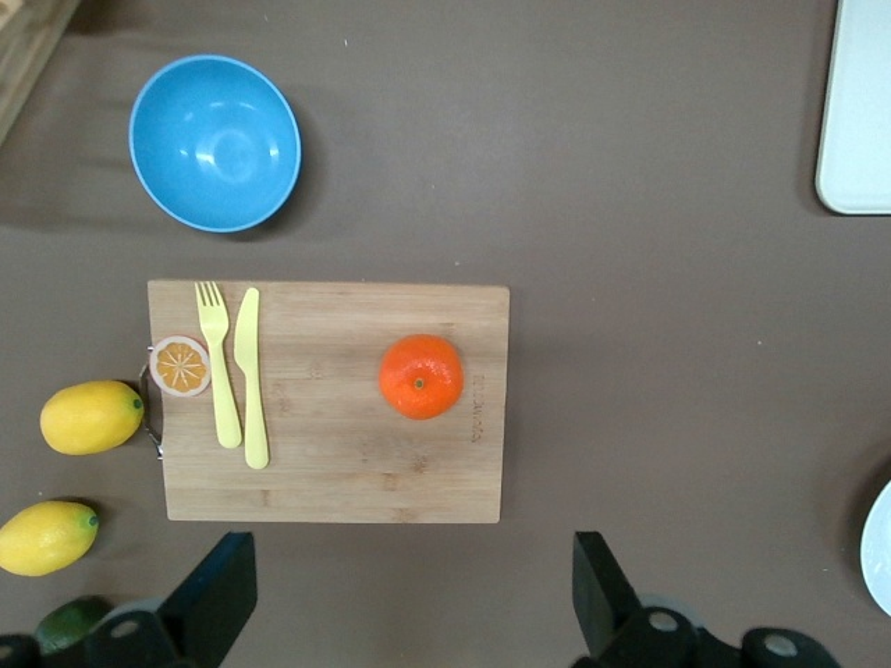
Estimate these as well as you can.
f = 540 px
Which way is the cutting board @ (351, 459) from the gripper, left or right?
Left.

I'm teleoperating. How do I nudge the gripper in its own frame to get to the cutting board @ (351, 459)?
Left by 86 millimetres; down by 86 millimetres; forward by 355 millimetres.

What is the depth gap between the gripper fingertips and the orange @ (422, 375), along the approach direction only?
288 millimetres.

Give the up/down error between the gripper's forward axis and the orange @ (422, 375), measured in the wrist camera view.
Up by 8 millimetres.

